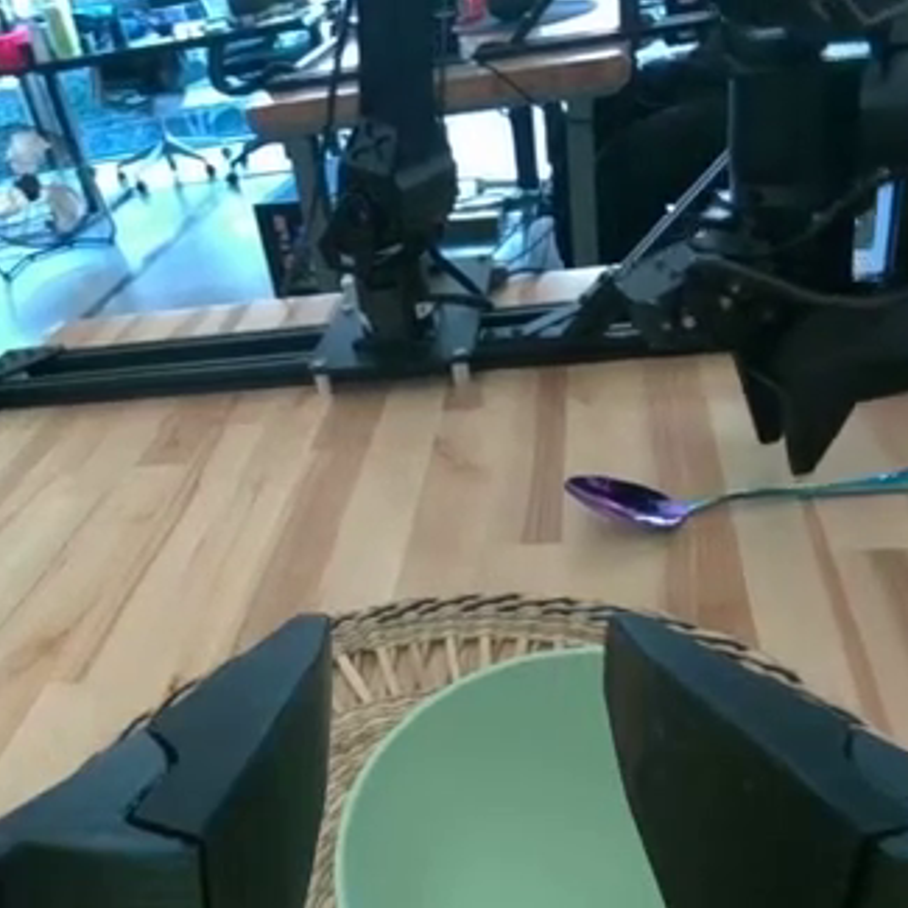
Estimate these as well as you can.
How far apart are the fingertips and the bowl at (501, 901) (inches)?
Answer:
9.8 in
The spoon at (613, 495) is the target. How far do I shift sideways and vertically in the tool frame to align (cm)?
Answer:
right by 11.7 cm, down by 12.0 cm
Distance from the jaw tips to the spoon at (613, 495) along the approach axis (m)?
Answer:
0.400 m
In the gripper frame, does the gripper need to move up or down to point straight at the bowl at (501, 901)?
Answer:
down
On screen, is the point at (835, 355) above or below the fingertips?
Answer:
above
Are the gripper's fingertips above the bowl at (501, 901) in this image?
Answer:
yes
